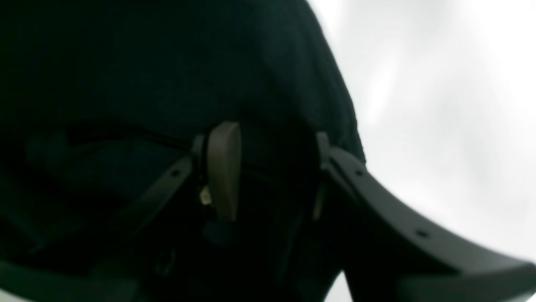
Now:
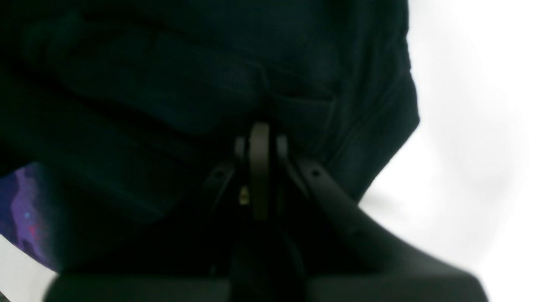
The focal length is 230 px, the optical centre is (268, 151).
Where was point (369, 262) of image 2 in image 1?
on the gripper
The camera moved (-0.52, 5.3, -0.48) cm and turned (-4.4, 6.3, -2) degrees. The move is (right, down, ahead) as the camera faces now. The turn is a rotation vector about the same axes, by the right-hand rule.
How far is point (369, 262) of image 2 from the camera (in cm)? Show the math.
In image 1: it moves with the camera, so can't triangulate
Estimated depth ≈ 5.0 cm
